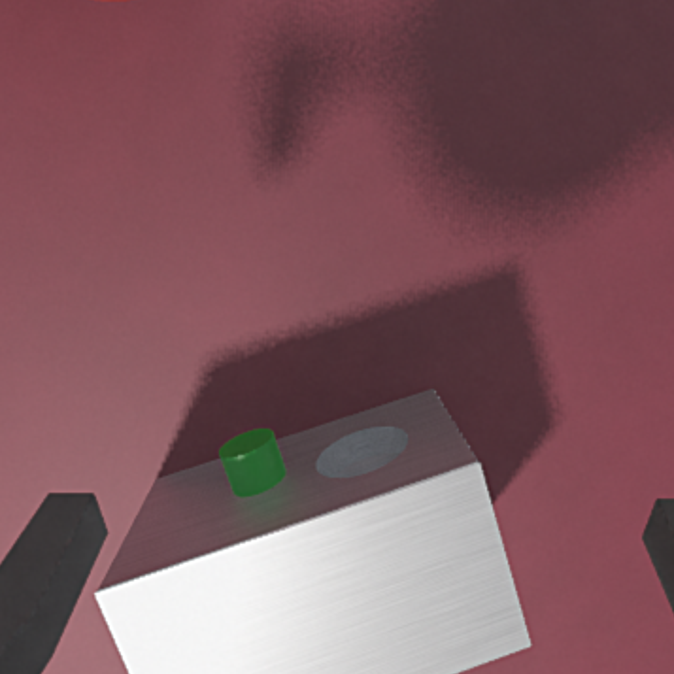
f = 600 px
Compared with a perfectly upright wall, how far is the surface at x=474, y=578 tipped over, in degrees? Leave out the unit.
90
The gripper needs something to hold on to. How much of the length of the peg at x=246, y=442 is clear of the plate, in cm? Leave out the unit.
1.3
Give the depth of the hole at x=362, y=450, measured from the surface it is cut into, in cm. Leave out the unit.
1.0
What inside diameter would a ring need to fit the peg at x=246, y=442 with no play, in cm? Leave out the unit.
1.7
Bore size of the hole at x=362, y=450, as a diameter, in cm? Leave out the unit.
3.0
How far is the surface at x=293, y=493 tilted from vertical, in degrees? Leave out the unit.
0
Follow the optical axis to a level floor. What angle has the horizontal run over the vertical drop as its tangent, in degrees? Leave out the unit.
15
